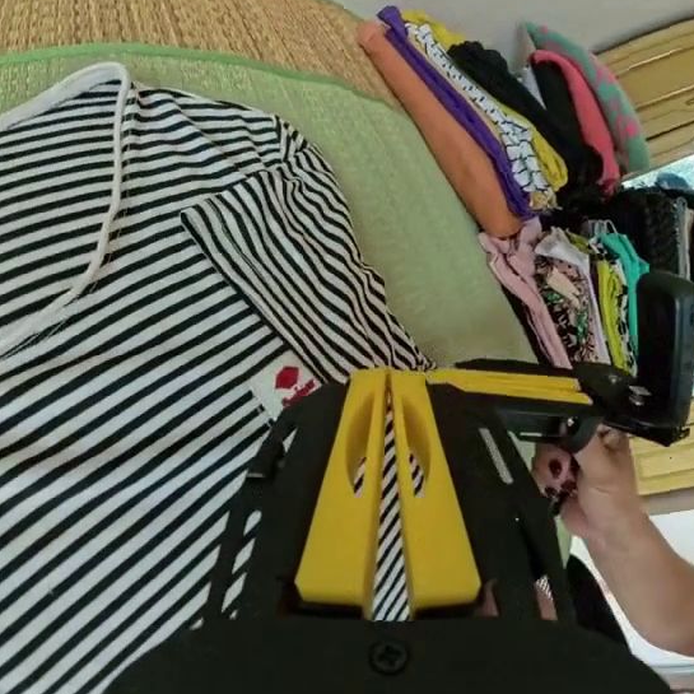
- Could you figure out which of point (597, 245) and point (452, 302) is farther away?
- Point (597, 245).
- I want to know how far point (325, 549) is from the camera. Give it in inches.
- 2.6 inches.
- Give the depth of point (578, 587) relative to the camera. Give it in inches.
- 16.8 inches.
